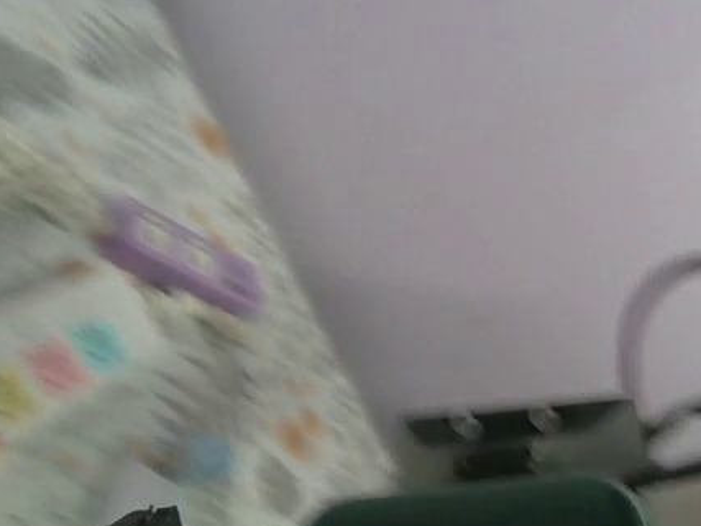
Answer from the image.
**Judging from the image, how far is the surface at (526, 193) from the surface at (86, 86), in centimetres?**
44.3cm

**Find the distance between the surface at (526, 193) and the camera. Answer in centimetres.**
75.9cm

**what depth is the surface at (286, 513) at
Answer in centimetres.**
63.9cm

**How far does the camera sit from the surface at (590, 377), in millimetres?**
781mm

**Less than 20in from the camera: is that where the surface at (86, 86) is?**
no

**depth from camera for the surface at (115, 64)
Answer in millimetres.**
721mm

